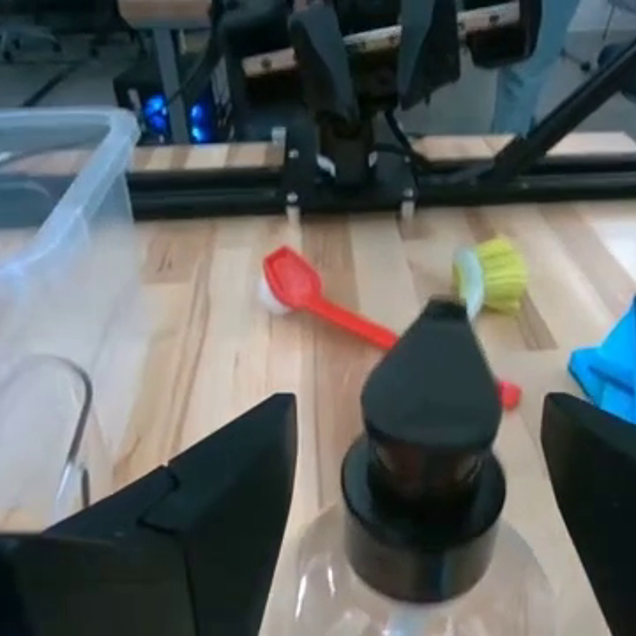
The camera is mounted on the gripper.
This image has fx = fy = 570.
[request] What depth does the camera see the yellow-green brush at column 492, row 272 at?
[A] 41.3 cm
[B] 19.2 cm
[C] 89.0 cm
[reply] [A] 41.3 cm
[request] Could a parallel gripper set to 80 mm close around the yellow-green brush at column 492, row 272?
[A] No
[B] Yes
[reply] [B] Yes
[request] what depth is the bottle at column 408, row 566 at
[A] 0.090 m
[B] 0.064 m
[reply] [A] 0.090 m
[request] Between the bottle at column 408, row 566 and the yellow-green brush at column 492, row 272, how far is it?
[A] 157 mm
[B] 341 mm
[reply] [B] 341 mm
